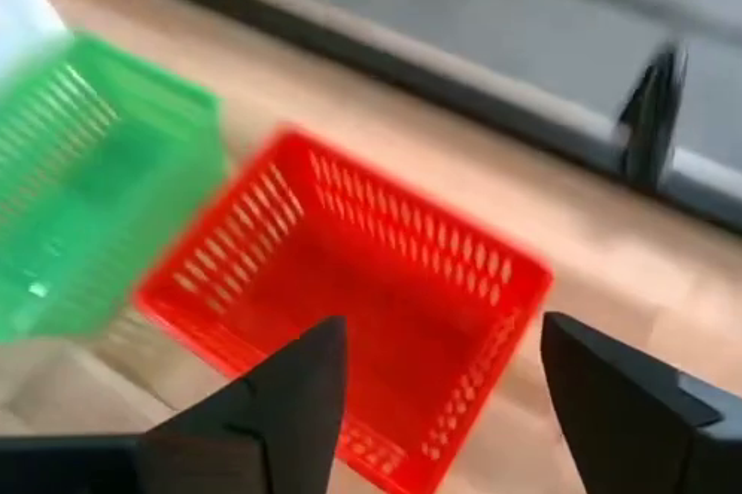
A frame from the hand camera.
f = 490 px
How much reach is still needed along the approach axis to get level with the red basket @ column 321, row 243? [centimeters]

About 16.8 centimeters.

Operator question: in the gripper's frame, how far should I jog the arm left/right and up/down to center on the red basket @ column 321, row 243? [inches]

Left by 2.3 inches and down by 1.5 inches.

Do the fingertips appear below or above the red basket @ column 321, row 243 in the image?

Below.

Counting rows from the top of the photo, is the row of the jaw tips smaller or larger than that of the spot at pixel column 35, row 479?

Smaller.

